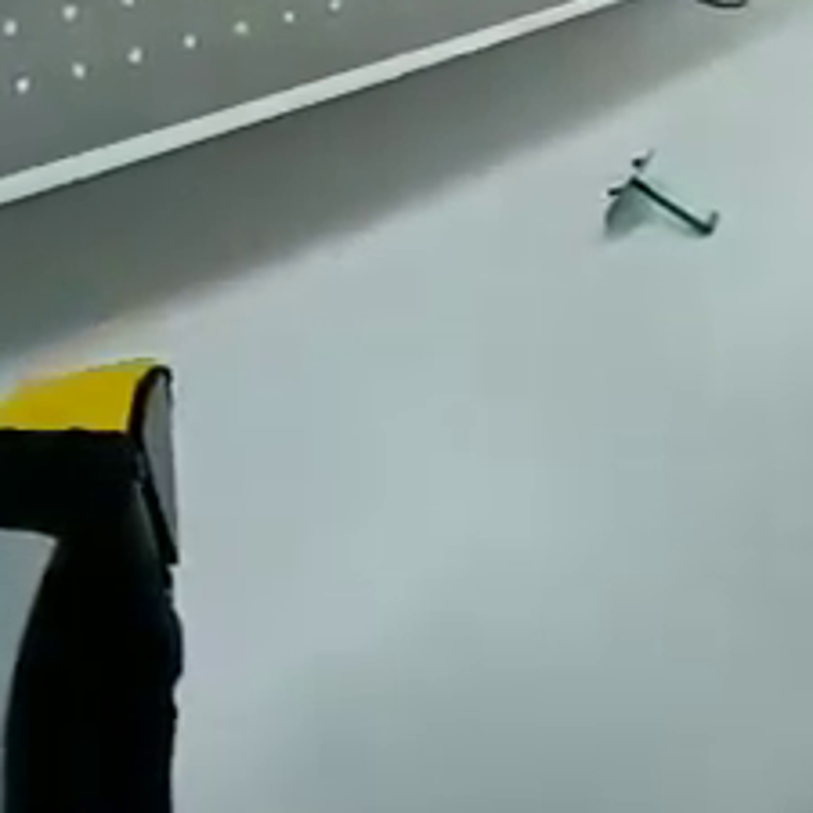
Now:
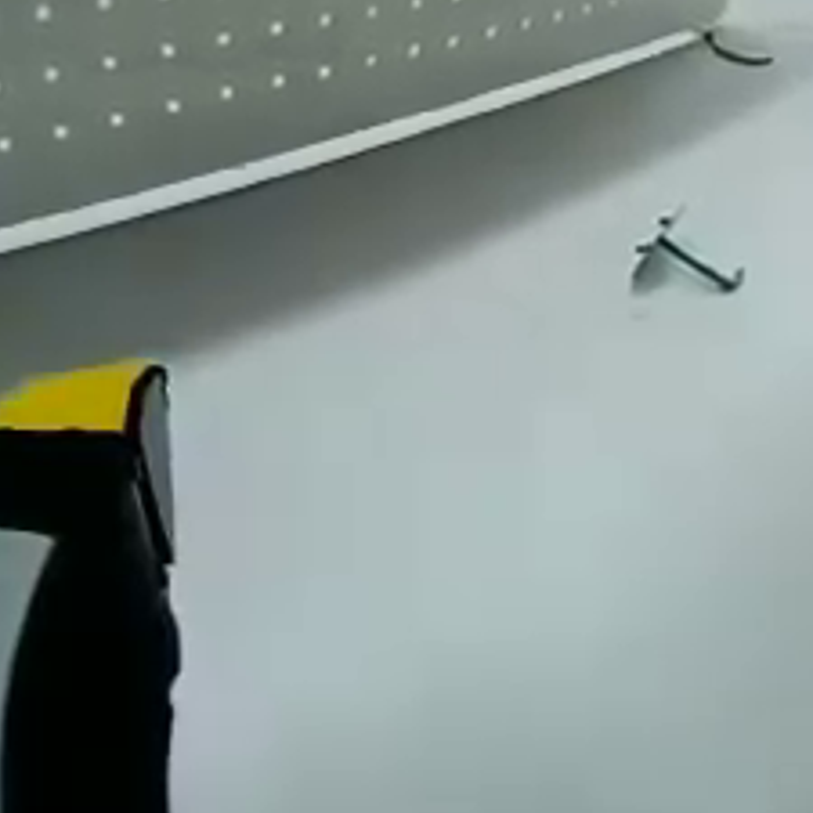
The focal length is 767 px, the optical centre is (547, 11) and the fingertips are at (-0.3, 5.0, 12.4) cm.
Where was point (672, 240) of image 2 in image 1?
[645, 181]
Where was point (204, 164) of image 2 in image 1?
[172, 114]
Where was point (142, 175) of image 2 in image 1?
[109, 127]
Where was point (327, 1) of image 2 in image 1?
out of view
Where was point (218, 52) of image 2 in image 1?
out of view
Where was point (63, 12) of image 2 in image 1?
out of view
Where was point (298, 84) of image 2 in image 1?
[262, 30]
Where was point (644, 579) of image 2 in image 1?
[626, 536]
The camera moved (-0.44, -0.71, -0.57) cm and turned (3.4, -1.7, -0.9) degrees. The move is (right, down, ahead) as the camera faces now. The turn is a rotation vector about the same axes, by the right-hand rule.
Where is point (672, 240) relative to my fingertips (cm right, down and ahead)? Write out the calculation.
Same point in image 1: (645, 181)
Lens distortion: small
With the camera's turn undone = (645, 181) rotated by (-3.4, 1.7, 0.9) degrees = (667, 232)
Parallax in y = 232 − 240 = -8 px, too small to triangulate
Depth by eye ≈ 34.5 cm
Right of the camera ≈ 5.9 cm
Down from the camera ≈ 10.7 cm
Offset = (right, down, depth) − fingertips = (5.9, 10.7, 34.5) − (-0.3, 5.0, 12.4) = (6.2, 5.7, 22.1) cm
Between the fingers? no
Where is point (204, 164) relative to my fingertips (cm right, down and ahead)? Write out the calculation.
Same point in image 1: (172, 114)
Lens distortion: too large to triangulate
Depth by eye ≈ 31.9 cm
Right of the camera ≈ -15.6 cm
Down from the camera ≈ 6.9 cm
Offset = (right, down, depth) − fingertips = (-15.6, 6.9, 31.9) − (-0.3, 5.0, 12.4) = (-15.3, 1.9, 19.5) cm
Between the fingers? no
